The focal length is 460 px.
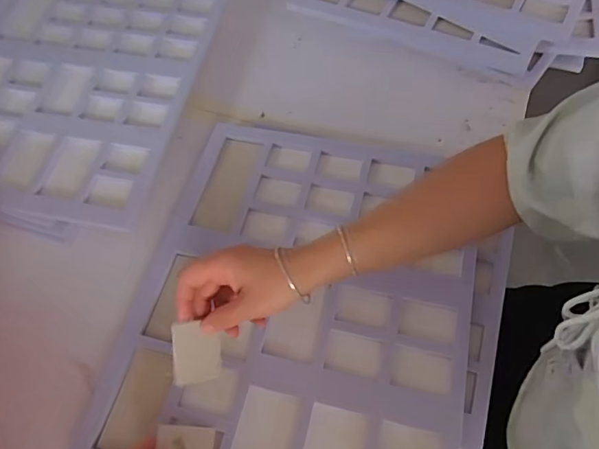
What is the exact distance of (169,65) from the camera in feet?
2.12

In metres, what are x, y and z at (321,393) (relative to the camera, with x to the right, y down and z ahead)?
(0.021, 0.161, 0.438)

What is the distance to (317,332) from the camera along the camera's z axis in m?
0.47

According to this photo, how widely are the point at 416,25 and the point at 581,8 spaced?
0.21 metres

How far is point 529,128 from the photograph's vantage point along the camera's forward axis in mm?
362

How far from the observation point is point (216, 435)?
1.399ft

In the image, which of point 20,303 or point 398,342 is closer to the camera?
point 398,342

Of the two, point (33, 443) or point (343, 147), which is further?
point (343, 147)

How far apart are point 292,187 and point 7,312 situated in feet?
1.18

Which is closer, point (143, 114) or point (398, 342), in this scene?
point (398, 342)

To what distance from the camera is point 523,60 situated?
0.59 m

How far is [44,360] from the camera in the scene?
19.66 inches

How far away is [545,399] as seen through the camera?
393 millimetres

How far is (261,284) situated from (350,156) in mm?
256

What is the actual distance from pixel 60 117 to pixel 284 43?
0.33 m

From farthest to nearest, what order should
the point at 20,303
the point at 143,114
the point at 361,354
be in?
the point at 143,114 > the point at 20,303 > the point at 361,354

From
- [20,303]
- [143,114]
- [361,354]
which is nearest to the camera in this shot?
[361,354]

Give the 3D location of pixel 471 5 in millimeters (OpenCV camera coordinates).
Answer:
(226, -288, 600)

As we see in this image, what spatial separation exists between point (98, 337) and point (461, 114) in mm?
525

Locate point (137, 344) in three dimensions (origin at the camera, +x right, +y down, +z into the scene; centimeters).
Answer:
(-18.0, 13.3, 50.8)

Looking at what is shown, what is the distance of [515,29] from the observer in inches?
23.04

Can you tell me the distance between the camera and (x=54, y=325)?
0.51 m

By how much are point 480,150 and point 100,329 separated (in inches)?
17.07
